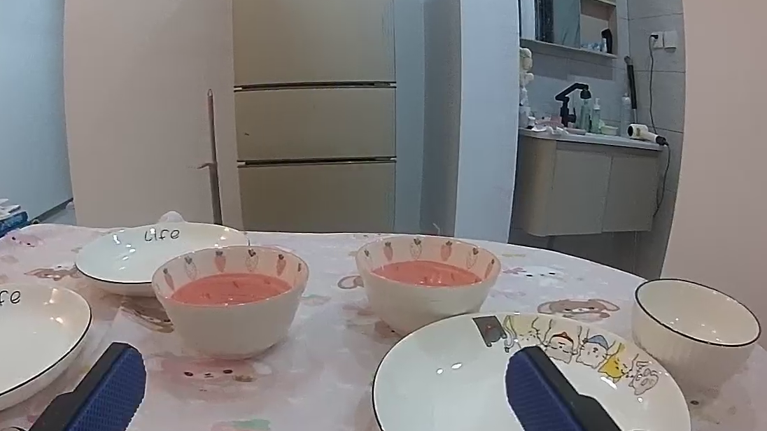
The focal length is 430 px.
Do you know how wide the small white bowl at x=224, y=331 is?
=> About 9.9 centimetres.
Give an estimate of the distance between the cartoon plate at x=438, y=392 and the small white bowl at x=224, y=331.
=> About 15.1 centimetres.
